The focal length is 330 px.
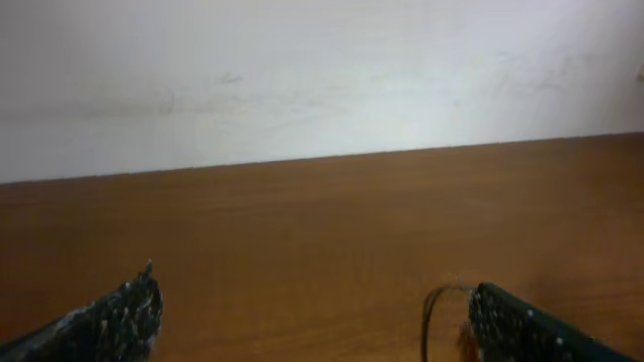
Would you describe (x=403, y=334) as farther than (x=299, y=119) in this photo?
No

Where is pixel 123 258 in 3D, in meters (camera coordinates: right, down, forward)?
(-0.277, 0.107, 0.450)

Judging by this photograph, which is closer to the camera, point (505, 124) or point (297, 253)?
point (297, 253)

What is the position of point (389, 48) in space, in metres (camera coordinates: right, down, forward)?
(0.123, -0.243, 0.595)

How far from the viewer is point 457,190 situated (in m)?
0.587

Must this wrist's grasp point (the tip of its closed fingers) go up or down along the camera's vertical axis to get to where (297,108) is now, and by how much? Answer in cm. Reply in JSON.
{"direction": "up", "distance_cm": 17.5}

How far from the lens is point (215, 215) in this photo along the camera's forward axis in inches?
20.79

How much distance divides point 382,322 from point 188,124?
1.578 feet

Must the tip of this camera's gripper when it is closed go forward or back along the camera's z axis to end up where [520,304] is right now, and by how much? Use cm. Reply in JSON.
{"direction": "back", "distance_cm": 1.7}

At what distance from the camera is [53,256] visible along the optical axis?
452mm

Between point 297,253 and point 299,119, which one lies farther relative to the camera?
point 299,119

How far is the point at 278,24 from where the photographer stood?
1.787 feet

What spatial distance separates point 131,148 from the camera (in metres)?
0.617

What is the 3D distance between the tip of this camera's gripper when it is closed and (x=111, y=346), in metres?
0.052

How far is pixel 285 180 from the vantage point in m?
0.617

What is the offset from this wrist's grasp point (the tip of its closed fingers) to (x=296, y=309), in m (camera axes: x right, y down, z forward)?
(-0.030, 0.116, 0.288)

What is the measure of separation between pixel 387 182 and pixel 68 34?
0.578 m

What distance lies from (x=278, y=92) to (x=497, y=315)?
573mm

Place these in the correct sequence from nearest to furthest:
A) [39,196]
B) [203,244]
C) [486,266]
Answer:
1. [486,266]
2. [203,244]
3. [39,196]

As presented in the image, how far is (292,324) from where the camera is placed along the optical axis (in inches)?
14.42

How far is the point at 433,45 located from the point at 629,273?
459 mm

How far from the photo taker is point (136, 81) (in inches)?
21.92

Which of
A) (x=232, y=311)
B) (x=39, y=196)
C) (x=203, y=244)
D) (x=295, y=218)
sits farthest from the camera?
(x=39, y=196)

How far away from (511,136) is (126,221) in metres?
0.796

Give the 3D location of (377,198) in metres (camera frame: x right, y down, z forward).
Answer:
(0.096, 0.029, 0.567)

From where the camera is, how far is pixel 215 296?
398mm

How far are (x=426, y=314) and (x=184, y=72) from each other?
1.735 feet
